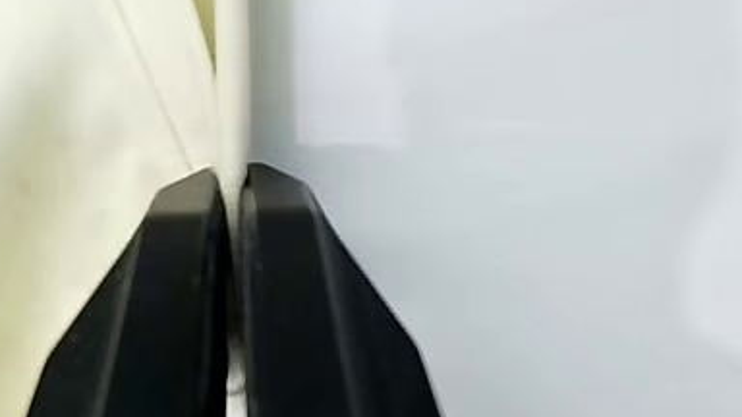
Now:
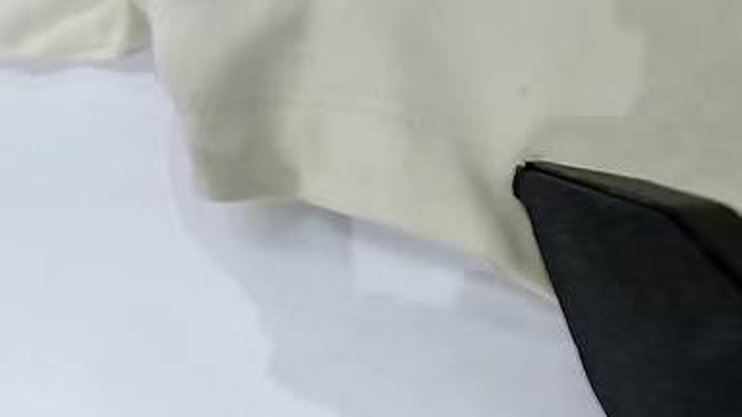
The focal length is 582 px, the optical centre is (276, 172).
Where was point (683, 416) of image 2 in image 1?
on the gripper
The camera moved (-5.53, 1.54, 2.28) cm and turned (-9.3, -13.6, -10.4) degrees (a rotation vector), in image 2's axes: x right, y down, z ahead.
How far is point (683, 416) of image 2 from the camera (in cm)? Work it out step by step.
Match in image 1: it moves with the camera, so can't triangulate
Depth by eye ~ 6.3 cm
